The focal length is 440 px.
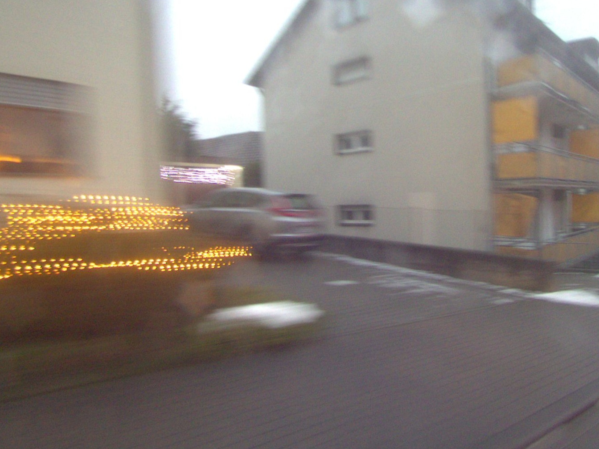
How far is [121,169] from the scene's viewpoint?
22.6 feet

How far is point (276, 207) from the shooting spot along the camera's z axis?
33.2 ft

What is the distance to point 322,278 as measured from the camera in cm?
831

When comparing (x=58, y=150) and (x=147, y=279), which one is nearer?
(x=147, y=279)

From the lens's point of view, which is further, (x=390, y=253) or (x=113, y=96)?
(x=390, y=253)

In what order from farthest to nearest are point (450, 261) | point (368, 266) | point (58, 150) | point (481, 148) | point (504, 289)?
point (481, 148)
point (368, 266)
point (450, 261)
point (504, 289)
point (58, 150)

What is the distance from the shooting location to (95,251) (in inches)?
147

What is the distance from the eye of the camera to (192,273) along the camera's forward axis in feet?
16.1

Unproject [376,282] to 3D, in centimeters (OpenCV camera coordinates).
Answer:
(141, 102, 795)

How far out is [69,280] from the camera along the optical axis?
3656 millimetres

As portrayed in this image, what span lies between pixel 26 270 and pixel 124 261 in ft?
2.21

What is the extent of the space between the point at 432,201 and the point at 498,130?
312 cm

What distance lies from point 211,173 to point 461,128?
8.43 metres

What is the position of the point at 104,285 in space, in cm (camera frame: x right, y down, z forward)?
(-169, 51, 407)

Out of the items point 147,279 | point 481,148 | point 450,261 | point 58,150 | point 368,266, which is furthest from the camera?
point 481,148

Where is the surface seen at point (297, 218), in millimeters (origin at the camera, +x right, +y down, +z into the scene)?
(-18, -132, 10182)

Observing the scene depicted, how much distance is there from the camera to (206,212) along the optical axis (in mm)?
11522

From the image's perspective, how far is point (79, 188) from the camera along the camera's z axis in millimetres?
6498

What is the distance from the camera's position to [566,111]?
16.3 meters

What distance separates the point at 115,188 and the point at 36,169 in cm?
99

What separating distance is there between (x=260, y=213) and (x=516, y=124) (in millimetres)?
8530

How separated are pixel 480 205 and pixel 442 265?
5259 mm

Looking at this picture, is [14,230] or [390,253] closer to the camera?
[14,230]
